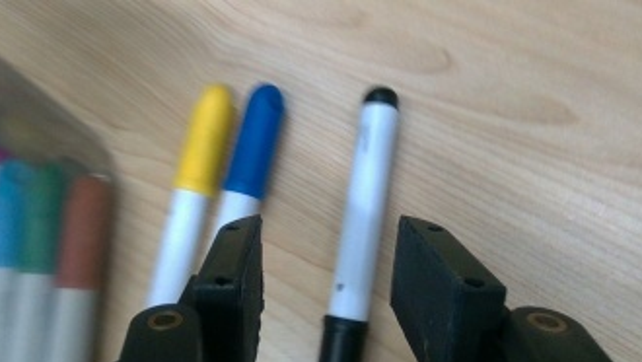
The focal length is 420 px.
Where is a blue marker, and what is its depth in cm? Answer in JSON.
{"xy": [244, 189], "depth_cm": 16.5}
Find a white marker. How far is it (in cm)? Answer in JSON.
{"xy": [349, 306], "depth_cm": 15.1}
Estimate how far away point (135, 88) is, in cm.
19.9
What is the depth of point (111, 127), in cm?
19.8
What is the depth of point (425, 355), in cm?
8.5
